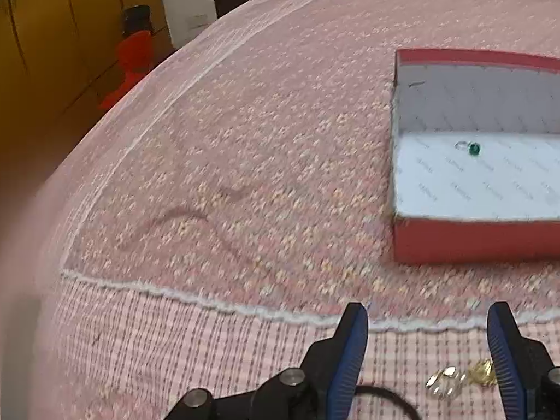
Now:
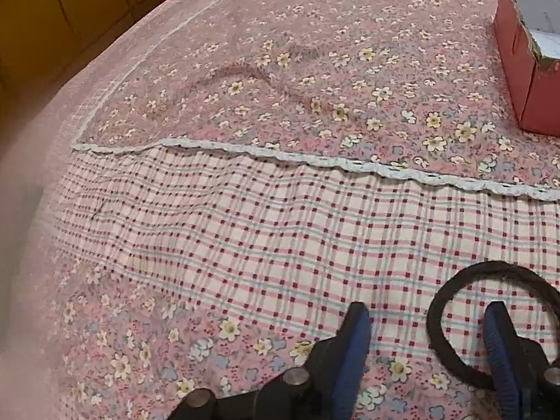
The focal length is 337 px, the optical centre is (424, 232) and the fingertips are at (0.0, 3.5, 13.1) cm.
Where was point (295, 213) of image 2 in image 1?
[232, 351]
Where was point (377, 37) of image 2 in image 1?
[287, 175]
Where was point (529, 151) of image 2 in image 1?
[399, 286]
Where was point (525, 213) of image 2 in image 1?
[392, 342]
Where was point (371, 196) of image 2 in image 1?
[281, 337]
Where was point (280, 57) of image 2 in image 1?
[213, 198]
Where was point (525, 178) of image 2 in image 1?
[394, 312]
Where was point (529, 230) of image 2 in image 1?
[394, 356]
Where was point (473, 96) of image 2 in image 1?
[359, 236]
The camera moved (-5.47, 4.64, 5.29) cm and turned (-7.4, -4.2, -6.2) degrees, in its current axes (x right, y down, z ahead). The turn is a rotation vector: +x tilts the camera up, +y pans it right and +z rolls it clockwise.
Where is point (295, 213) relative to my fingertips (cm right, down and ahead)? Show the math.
Match in image 1: (232, 351)
Lens distortion: too large to triangulate
Depth by eye ≈ 13.6 cm
Right of the camera ≈ -5.5 cm
Down from the camera ≈ -0.8 cm
Offset = (right, down, depth) - fingertips = (-5.5, -0.8, 13.6) - (0.0, 3.5, 13.1) = (-5.5, -4.3, 0.5) cm
Would the fingertips close on that exact spot? no
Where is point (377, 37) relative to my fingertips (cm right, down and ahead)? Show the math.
Match in image 1: (287, 175)
Lens distortion: too large to triangulate
Depth by eye ≈ 21.8 cm
Right of the camera ≈ -3.5 cm
Down from the camera ≈ -14.4 cm
Offset = (right, down, depth) - fingertips = (-3.5, -14.4, 21.8) - (0.0, 3.5, 13.1) = (-3.5, -17.9, 8.7) cm
Would the fingertips close on that exact spot? no
